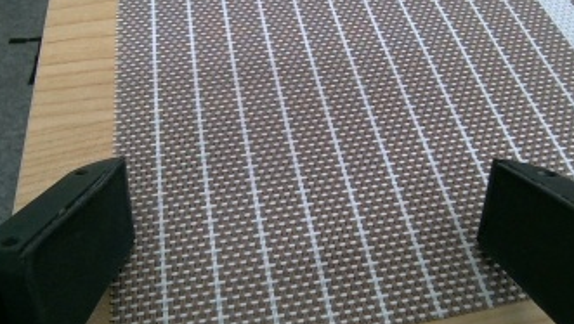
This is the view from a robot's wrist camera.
* **depth to the surface at (384, 7):** 5.3 in
* **the mat at pixel (304, 160) distance from viewpoint:** 4.2 in
* **the surface at (203, 316) or the surface at (7, 37) farther away:** the surface at (7, 37)
* **direct distance the surface at (7, 37)–the mat at pixel (304, 160):** 45.4 in
* **sensor-to-surface at (59, 144) distance:** 4.2 in
* **the surface at (271, 101) distance from lens:** 4.5 in
